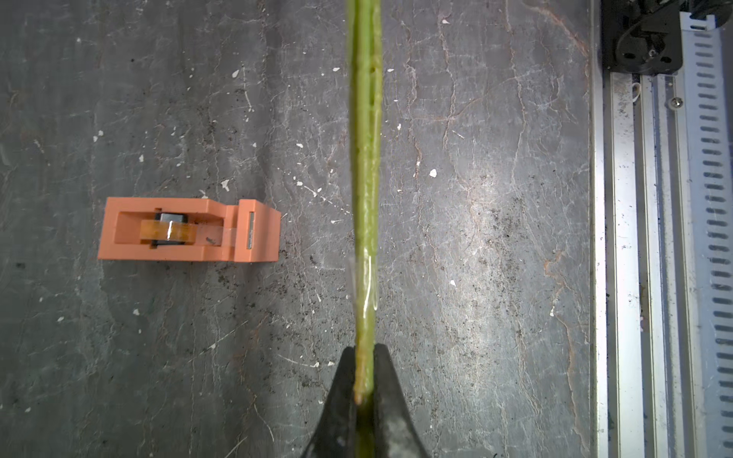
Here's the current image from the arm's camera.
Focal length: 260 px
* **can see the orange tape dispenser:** True
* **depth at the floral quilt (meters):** Not in view
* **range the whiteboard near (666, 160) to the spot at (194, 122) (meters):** Not in frame
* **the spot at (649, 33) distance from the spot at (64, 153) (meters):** 0.59
